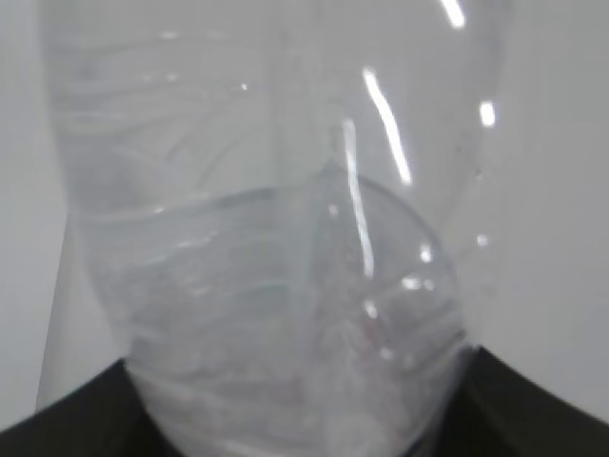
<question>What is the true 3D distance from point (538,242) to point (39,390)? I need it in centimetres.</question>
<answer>Looks like 40.8 cm.</answer>
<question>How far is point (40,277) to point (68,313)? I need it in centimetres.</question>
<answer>About 4.2 cm.</answer>
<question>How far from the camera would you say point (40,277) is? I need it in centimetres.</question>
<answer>I'd estimate 41.3 cm.</answer>
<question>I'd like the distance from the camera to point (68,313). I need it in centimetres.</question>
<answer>Looks like 40.4 cm.</answer>
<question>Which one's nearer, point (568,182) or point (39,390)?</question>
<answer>Looks like point (568,182).</answer>
